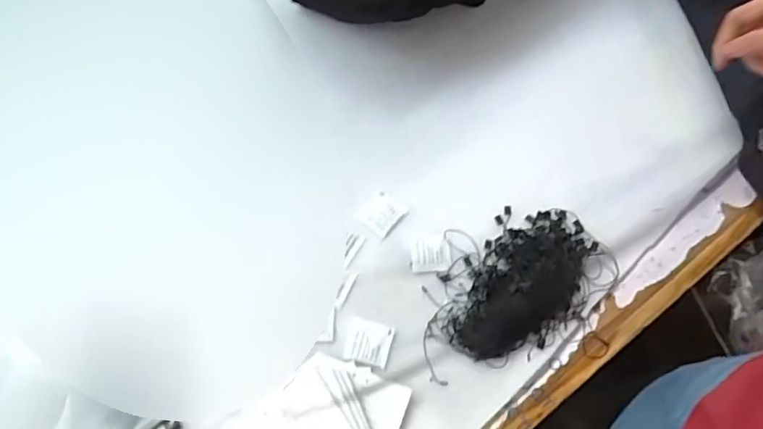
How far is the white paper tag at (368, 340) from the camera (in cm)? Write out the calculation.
Opposite edges: (345, 337), (390, 349)
Actual span ≈ 4.5 cm
Apparent span = √((390 − 345)² + (349 − 337)²) = 47 px
Focal length ≈ 520 px
Distance from the camera = focal length × actual span ÷ apparent span = 520 × 4.5 ÷ 47 = 49.8 cm
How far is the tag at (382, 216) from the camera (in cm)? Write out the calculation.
Opposite edges: (395, 198), (367, 229)
Actual span ≈ 4.4 cm
Apparent span = √((395 − 367)² + (229 − 198)²) = 42 px
Distance from the camera = focal length × actual span ÷ apparent span = 520 × 4.4 ÷ 42 = 54.5 cm
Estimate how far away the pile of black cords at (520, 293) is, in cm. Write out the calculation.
Opposite edges: (579, 219), (454, 348)
Actual span ≈ 17.6 cm
Apparent span = √((579 − 454)² + (348 − 219)²) = 180 px
Distance from the camera = focal length × actual span ÷ apparent span = 520 × 17.6 ÷ 180 = 50.8 cm
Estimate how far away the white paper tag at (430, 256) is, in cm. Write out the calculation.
Opposite edges: (409, 253), (451, 254)
Actual span ≈ 4.3 cm
Apparent span = √((451 − 409)² + (254 − 253)²) = 42 px
Distance from the camera = focal length × actual span ÷ apparent span = 520 × 4.3 ÷ 42 = 53.2 cm
